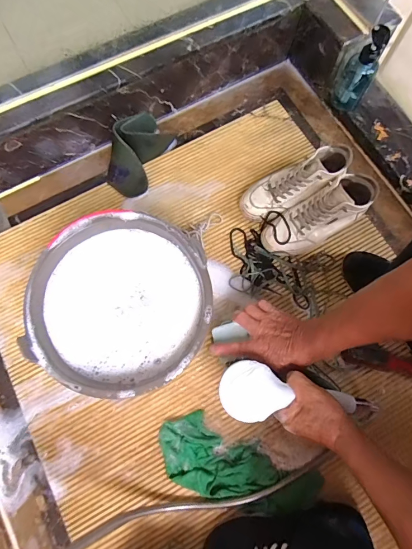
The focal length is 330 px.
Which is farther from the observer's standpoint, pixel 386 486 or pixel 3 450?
pixel 3 450

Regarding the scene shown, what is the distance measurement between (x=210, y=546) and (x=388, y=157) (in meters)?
0.85

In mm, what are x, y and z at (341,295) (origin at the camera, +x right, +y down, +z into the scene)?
(281, 43, 697)

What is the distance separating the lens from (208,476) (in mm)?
593

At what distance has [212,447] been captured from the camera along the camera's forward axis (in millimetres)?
617

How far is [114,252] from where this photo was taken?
574 millimetres

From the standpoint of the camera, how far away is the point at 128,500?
0.61 metres

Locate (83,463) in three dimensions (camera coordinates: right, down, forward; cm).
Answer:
(-22.8, 35.0, 62.7)

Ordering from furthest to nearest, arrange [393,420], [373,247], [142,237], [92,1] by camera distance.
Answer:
[92,1]
[373,247]
[393,420]
[142,237]

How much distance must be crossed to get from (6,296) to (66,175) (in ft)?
1.01

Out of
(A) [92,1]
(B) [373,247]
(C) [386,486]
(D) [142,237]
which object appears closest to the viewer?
(C) [386,486]

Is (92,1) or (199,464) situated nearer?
(199,464)

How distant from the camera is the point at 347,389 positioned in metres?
0.65

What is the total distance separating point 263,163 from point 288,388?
1.682ft

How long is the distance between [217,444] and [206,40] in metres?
0.82

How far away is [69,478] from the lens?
0.62 metres

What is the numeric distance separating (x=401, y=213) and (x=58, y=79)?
78.5 centimetres

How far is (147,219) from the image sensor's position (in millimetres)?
547

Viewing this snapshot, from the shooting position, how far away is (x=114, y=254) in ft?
1.88

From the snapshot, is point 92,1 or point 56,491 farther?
point 92,1

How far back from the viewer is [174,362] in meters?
0.52

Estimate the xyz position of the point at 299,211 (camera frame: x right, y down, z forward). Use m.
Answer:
(0.192, -0.129, 0.680)

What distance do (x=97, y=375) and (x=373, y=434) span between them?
51.1 cm
